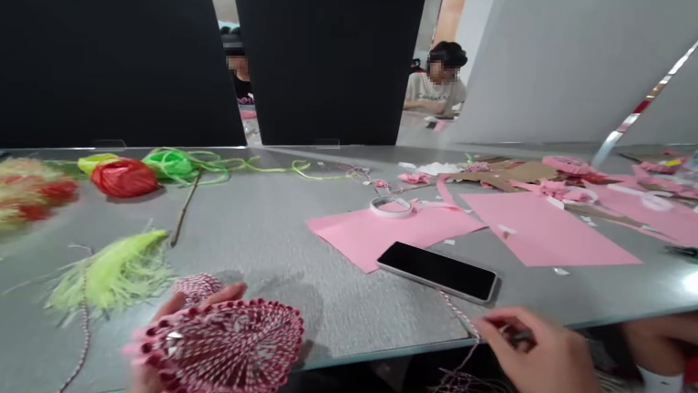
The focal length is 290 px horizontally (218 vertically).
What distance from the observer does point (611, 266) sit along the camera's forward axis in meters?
0.453

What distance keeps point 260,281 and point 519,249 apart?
1.435ft

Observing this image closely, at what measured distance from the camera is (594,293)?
386 mm

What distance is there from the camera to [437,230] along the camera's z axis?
53.1 cm

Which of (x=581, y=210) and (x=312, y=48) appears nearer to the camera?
(x=581, y=210)

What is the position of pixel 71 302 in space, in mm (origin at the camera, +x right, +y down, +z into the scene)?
(-344, 176, 355)

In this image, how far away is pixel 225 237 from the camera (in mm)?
499

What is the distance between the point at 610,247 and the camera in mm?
505

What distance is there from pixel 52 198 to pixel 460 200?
0.858 metres

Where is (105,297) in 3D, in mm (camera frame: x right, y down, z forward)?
(-301, 168, 353)

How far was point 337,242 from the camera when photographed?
0.488 m

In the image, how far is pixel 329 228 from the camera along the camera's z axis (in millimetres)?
527

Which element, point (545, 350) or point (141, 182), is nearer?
point (545, 350)

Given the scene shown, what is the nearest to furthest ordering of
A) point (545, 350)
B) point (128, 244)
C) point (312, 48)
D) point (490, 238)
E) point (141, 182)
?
point (545, 350) < point (128, 244) < point (490, 238) < point (141, 182) < point (312, 48)

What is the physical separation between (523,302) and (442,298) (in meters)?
0.113

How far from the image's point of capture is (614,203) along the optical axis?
2.309 ft

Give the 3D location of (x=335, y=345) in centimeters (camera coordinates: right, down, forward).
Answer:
(-1.5, 21.9, 29.5)

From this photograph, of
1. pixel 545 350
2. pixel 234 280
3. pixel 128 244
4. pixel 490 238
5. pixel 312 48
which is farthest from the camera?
pixel 312 48

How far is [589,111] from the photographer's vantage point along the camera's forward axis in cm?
139.3

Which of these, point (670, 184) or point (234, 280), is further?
point (670, 184)

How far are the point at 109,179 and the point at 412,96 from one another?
6.342 feet

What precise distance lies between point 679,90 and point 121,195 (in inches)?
75.56

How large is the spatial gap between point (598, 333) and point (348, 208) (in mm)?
1354
